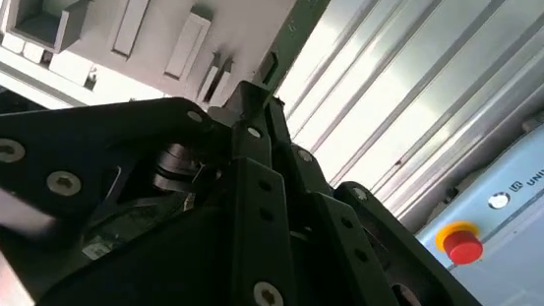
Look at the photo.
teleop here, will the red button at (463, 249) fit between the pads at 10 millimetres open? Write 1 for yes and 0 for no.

0

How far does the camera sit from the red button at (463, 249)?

33.2 centimetres

